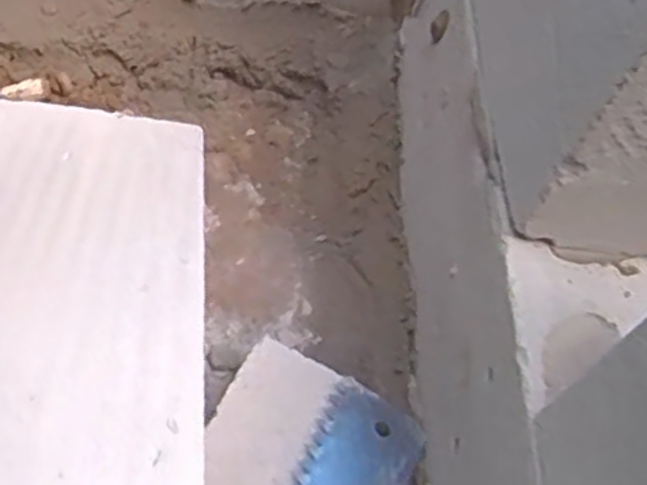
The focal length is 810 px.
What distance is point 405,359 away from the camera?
680 mm

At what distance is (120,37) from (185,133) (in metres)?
0.191

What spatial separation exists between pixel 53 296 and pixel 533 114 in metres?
0.331

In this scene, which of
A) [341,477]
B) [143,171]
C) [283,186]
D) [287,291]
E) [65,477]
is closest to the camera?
[65,477]

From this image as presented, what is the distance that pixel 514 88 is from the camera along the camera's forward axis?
527mm

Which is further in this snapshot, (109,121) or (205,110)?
(205,110)

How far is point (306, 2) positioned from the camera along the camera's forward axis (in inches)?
33.18

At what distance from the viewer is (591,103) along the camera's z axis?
0.426 m

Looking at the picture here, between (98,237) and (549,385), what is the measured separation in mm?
319

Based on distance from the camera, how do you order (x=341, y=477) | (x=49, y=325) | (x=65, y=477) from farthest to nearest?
(x=341, y=477) > (x=49, y=325) > (x=65, y=477)

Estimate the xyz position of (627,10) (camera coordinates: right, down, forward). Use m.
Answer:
(0.143, -0.112, 0.402)

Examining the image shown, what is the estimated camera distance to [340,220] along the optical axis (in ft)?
2.609

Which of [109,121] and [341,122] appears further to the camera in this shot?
[341,122]

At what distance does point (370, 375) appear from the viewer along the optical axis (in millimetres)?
691

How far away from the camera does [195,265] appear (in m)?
0.597

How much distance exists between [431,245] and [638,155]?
248mm

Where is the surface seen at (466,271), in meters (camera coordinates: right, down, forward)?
(0.094, 0.016, 0.584)

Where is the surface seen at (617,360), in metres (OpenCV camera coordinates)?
(0.122, 0.047, 0.385)

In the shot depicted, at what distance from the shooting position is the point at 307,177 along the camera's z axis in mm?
854

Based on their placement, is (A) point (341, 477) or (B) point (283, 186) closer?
(A) point (341, 477)

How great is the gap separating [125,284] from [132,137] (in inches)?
7.23

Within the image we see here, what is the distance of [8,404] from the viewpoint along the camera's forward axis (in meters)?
0.469

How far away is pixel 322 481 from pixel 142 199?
242mm
